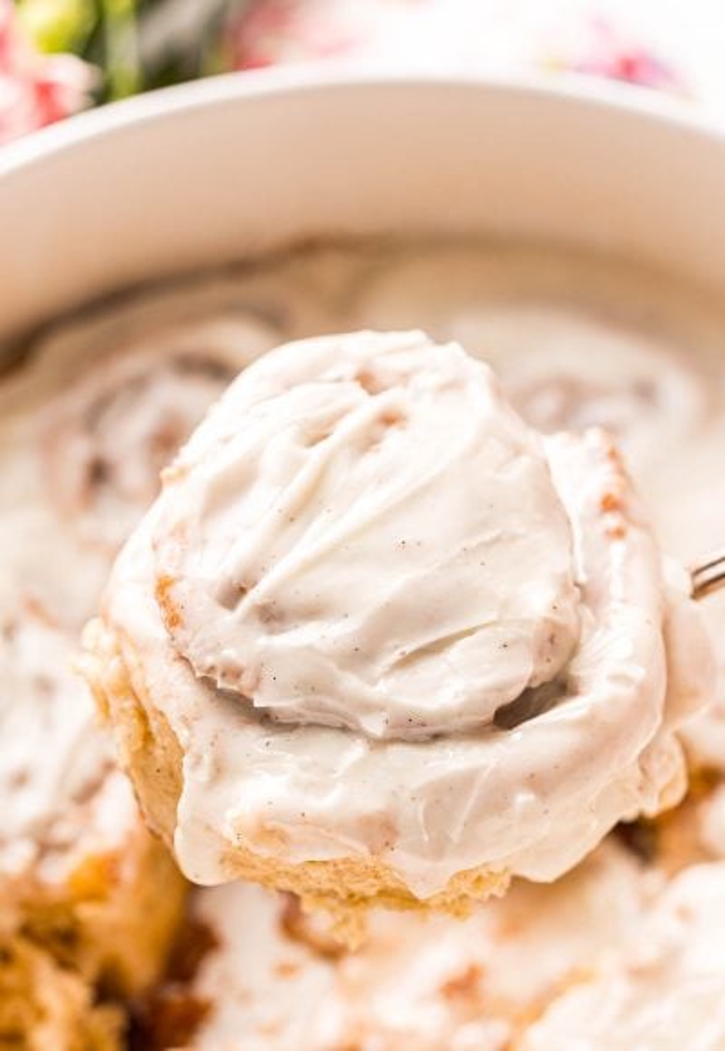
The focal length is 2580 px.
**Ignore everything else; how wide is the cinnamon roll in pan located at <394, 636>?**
~8.3cm.

